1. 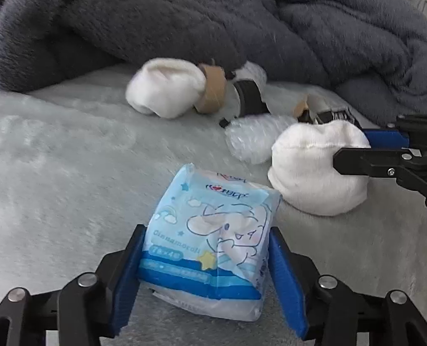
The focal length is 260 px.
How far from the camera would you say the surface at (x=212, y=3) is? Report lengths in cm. 29.7 centimeters.
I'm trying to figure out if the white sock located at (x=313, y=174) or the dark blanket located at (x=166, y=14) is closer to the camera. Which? The white sock.
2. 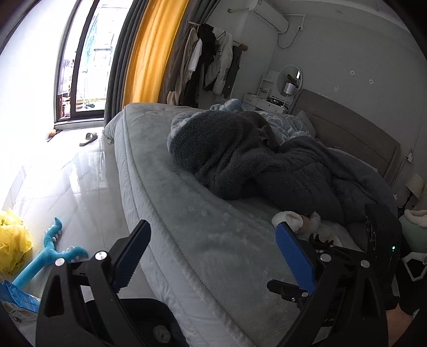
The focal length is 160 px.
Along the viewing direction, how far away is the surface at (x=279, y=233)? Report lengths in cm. 10.3 centimeters.
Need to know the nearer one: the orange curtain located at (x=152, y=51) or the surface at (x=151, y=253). The surface at (x=151, y=253).
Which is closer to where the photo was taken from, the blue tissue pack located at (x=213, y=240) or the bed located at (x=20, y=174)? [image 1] The blue tissue pack.
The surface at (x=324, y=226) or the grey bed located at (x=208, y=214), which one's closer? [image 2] The grey bed located at (x=208, y=214).
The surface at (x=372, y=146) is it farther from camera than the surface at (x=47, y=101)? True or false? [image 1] False.
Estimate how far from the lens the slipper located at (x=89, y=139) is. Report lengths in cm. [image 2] 121.8 centimeters.
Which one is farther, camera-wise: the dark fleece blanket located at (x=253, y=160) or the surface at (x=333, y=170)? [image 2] The surface at (x=333, y=170).
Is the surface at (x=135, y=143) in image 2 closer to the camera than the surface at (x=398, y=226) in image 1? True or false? False.
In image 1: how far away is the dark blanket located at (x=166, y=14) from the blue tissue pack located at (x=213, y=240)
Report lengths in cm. 23.8 centimeters.
